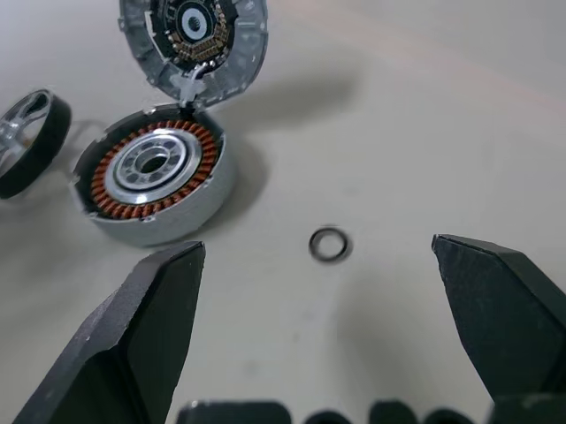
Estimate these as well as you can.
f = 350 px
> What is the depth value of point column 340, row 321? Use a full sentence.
In this image, the depth of point column 340, row 321 is roughly 14.7 cm.
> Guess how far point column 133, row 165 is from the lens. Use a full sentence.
The camera sees point column 133, row 165 at a depth of 19.6 cm.
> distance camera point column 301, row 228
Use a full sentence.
Point column 301, row 228 has a depth from the camera of 17.9 cm.
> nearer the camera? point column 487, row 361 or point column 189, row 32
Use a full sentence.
From the camera's viewpoint, the closer of point column 487, row 361 and point column 189, row 32 is point column 487, row 361.
